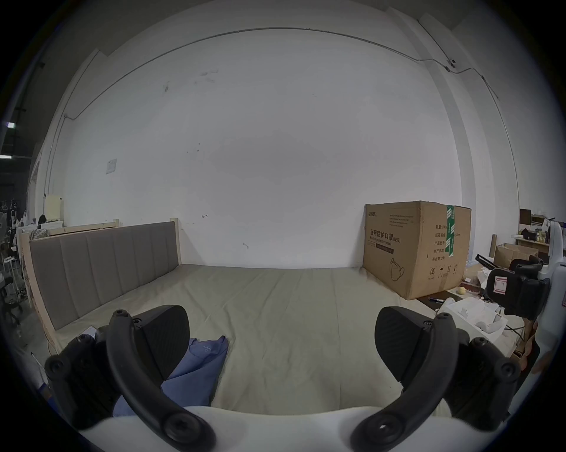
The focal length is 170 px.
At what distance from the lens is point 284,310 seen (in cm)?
65.9

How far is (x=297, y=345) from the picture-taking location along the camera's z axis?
0.44 meters

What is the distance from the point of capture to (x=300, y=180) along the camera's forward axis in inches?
47.52

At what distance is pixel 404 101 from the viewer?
108.9cm

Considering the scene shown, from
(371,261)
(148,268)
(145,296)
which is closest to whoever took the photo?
(145,296)

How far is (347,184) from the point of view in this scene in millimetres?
1207

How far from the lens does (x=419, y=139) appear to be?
1131 millimetres

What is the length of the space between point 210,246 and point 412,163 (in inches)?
75.10

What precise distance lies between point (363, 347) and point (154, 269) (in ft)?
4.00

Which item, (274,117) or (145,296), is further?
(274,117)

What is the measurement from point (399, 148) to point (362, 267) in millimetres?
1100

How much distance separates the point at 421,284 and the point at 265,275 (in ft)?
3.03

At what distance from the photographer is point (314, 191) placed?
1213 mm

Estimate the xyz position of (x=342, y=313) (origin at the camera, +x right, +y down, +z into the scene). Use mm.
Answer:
(247, 365, 614)

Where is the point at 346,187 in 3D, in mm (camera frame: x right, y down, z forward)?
(488, -304, 1208)

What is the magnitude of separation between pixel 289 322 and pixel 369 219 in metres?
0.95

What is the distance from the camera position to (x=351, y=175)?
1199mm

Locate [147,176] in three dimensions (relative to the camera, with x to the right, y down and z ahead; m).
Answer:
(-1.279, -0.475, 1.196)

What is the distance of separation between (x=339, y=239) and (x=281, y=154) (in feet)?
2.60

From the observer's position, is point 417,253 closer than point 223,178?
Yes

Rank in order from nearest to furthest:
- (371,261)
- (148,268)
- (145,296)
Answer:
(145,296) < (148,268) < (371,261)

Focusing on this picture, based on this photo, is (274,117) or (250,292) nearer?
(250,292)

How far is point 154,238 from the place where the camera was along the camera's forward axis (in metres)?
0.91
